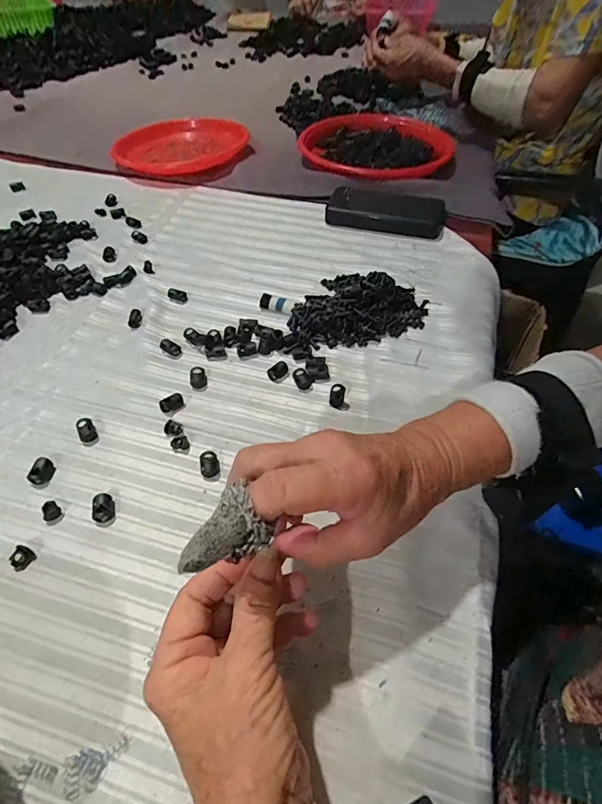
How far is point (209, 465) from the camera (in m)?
0.35
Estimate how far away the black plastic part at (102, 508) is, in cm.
32.6
